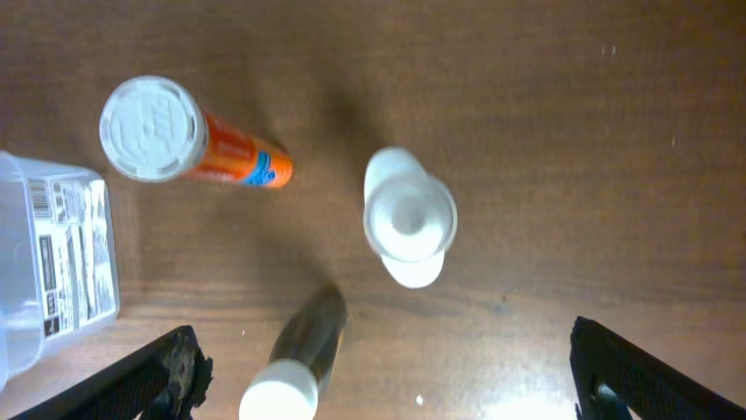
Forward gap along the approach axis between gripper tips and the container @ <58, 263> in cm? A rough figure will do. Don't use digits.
eleven centimetres
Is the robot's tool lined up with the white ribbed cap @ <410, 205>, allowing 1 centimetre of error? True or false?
false
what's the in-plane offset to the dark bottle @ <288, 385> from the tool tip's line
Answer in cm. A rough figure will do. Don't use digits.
left three centimetres, down six centimetres
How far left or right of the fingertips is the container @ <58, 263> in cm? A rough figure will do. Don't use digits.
left eighteen centimetres
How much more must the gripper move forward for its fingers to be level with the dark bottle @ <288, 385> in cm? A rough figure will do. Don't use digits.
four centimetres
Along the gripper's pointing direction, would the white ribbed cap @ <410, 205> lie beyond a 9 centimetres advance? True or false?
false
